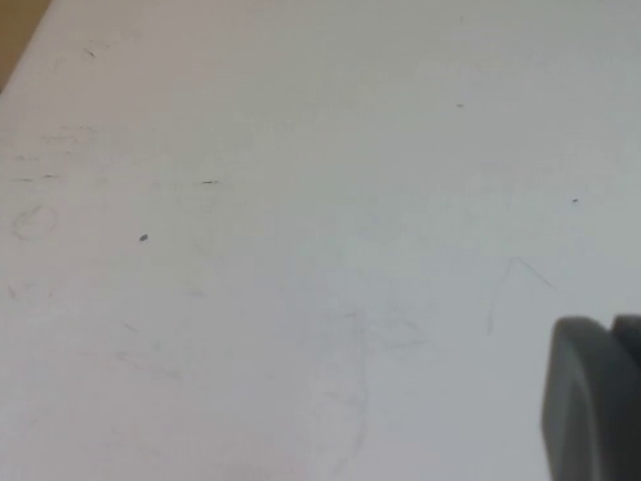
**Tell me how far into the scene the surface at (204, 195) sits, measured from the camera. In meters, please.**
About 0.355 m.

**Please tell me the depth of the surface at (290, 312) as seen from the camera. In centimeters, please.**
About 30.0 cm.

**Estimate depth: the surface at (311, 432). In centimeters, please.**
About 26.0 cm.

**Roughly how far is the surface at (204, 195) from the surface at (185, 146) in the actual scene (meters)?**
About 0.042 m.

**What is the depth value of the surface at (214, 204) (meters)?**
About 0.350 m.

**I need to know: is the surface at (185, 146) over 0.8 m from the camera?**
No.

